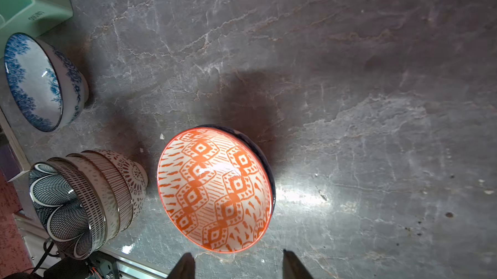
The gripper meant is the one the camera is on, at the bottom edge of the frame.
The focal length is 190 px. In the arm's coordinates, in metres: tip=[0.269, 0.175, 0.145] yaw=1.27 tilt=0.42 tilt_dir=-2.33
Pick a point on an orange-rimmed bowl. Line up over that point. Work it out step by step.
Orange-rimmed bowl: at (214, 185)
Where the gripper would land: (267, 201)
Error right in the image ≈ -0.074 m
Error up in the image ≈ -0.018 m, ignoring height (the point only appears above the landing spot because of the viewpoint)
Image right, in the arm's axes = (cos(yaw), sin(yaw)) = (cos(1.27), sin(1.27)) = (0.296, 0.955)
Image up, in the arm's axes = (-sin(yaw), cos(yaw)) = (-0.955, 0.296)
Move = error right × image right + error up × image up = -0.074 × (0.296, 0.955) + (-0.018) × (-0.955, 0.296) = (-0.005, -0.076) m
Goal = tip + move = (0.269, 0.175) + (-0.005, -0.076) = (0.264, 0.099) m
Length of the move = √((-0.005)² + (-0.076)²) = 0.076 m
Lined up before moving (within 0.02 m)? 0.076 ≥ 0.02, so no
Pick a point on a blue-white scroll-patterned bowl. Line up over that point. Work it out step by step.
Blue-white scroll-patterned bowl: at (48, 85)
Where the gripper would land: (267, 201)
Error right in the image ≈ -0.365 m
Error up in the image ≈ 0.094 m
Image right, in the arm's axes = (cos(yaw), sin(yaw)) = (cos(1.27), sin(1.27)) = (0.296, 0.955)
Image up, in the arm's axes = (-sin(yaw), cos(yaw)) = (-0.955, 0.296)
Move = error right × image right + error up × image up = -0.365 × (0.296, 0.955) + 0.094 × (-0.955, 0.296) = (-0.198, -0.321) m
Goal = tip + move = (0.269, 0.175) + (-0.198, -0.321) = (0.071, -0.146) m
Length of the move = √((-0.198)² + (-0.321)²) = 0.377 m
Lined up before moving (within 0.02 m)? 0.377 ≥ 0.02, so no
